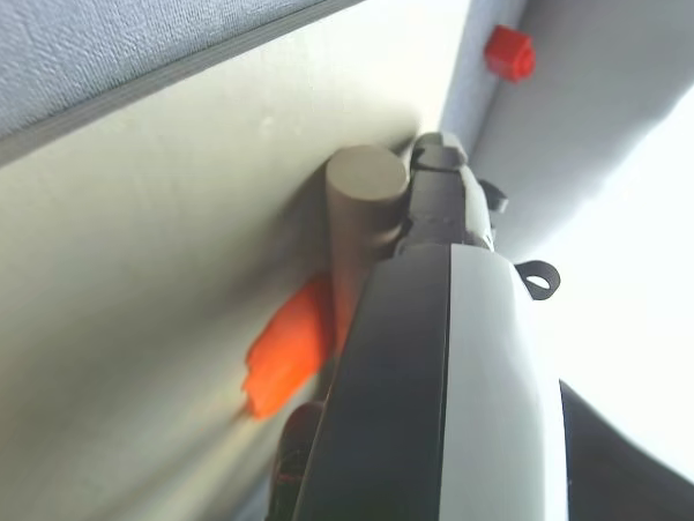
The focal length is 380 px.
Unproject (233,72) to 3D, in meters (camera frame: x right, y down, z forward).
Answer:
(-0.023, -0.038, 0.081)

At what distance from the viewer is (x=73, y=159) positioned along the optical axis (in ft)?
0.221

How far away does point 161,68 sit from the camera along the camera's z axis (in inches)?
2.91

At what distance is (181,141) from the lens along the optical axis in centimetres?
8.1

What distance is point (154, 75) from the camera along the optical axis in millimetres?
73

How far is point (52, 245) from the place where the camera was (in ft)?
0.236

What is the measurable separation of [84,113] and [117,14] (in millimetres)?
17

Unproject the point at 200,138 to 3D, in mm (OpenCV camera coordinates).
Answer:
(-30, -25, 84)

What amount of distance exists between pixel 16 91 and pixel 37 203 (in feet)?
0.056

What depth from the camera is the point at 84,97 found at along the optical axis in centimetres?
6.7

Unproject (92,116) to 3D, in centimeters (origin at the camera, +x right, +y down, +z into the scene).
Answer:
(-4.2, -2.4, 6.7)

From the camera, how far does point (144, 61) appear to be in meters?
0.071

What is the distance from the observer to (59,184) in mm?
68

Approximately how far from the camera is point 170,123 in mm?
77
